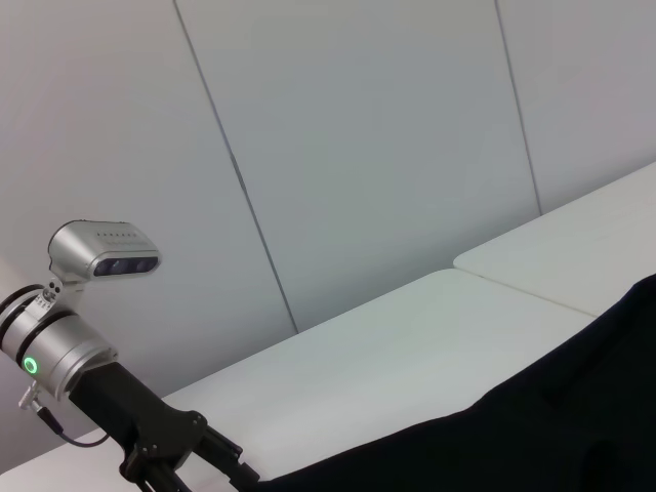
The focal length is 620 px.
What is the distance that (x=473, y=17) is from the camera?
80.7cm

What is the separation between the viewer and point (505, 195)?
0.891 meters

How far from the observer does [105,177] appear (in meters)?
0.711

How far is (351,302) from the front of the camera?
33.58 inches

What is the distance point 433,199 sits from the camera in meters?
0.855

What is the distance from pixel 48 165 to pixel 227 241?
21.6cm

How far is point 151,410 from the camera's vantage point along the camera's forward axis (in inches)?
18.37

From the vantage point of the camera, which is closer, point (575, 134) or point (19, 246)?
point (19, 246)

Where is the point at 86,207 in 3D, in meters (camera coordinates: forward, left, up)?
(0.712, 0.281, 0.046)

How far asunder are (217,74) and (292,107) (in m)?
0.097

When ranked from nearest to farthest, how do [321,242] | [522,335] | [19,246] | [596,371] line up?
[596,371], [522,335], [19,246], [321,242]

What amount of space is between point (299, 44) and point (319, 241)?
24.6cm

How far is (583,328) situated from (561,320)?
0.160ft

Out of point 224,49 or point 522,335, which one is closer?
point 522,335

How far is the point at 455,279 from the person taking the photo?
0.772 m

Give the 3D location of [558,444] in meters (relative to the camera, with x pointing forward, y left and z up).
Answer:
(0.430, -0.154, -0.135)

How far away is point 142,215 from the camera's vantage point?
0.735 m
